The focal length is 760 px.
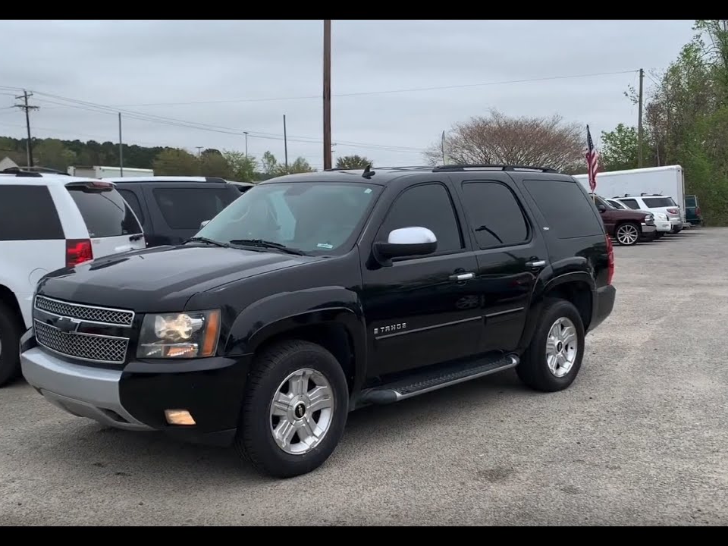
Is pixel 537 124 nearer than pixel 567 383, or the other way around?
pixel 567 383

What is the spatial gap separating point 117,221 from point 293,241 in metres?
2.80

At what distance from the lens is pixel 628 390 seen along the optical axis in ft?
20.8

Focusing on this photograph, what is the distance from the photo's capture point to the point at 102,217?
22.5 feet

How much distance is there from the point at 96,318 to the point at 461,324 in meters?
2.44

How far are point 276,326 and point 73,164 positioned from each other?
4154 cm

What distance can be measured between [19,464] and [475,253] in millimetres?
3297

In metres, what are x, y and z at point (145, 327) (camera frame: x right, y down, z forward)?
(-1.13, 0.28, 3.90)

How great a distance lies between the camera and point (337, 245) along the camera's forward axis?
4.77 meters

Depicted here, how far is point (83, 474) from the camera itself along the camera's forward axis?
4.36 m

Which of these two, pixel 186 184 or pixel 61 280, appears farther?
pixel 186 184

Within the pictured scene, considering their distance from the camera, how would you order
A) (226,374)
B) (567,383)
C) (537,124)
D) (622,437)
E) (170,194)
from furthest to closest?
(537,124), (170,194), (567,383), (622,437), (226,374)

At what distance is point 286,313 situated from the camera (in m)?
4.13

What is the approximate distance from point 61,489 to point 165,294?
1250 mm

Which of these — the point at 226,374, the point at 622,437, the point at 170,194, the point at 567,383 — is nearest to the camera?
the point at 226,374

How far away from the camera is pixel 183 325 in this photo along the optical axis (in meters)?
3.89

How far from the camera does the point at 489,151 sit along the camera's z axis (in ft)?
142

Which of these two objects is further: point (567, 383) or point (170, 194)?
point (170, 194)

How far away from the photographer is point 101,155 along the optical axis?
50.1 metres

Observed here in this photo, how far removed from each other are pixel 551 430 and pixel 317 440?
1.78 metres

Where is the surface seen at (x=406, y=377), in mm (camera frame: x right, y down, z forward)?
(282, 688, 5022)

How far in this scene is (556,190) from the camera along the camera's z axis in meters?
6.63

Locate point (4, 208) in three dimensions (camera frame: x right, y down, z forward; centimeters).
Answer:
(-302, -55, 631)
